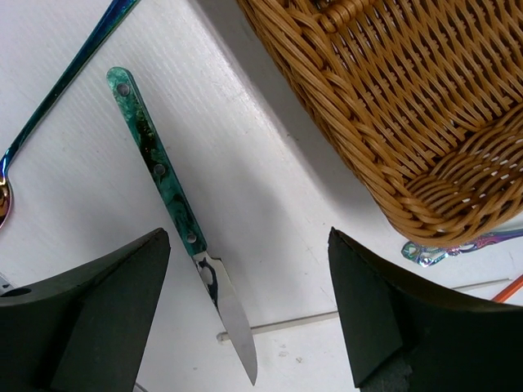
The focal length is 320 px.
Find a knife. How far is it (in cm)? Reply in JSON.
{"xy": [213, 273], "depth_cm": 21.4}
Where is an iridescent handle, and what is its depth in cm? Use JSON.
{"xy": [426, 256], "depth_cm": 23.4}
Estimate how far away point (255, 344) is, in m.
0.243
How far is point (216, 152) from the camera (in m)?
0.191
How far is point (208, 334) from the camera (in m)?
0.234
